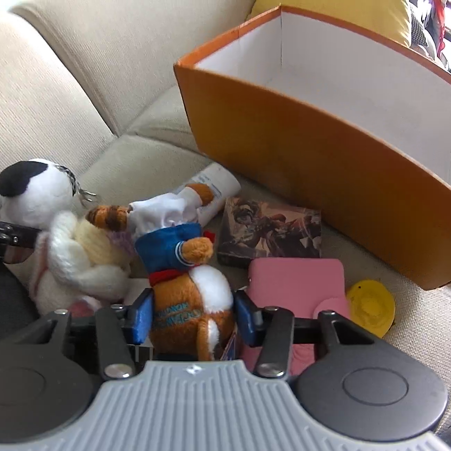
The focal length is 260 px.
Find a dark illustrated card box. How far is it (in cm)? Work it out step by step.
Location: (269, 231)
Endpoints: (219, 229), (321, 245)
Size in the image = sqrt((321 - 219)^2 + (245 - 229)^2) = 103 px
Actual size: about 8.8 cm
Depth = focal length * actual size / size in the image = 260 * 8.8 / 103 = 22.2 cm
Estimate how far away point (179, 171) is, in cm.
29.5
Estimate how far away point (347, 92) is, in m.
0.271
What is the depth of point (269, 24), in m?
0.244
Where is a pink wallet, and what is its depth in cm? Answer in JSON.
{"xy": [300, 288], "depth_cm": 16.7}
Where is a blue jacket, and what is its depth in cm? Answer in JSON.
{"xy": [160, 249], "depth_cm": 13.4}
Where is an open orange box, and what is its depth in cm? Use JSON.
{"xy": [321, 139], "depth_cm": 14.8}
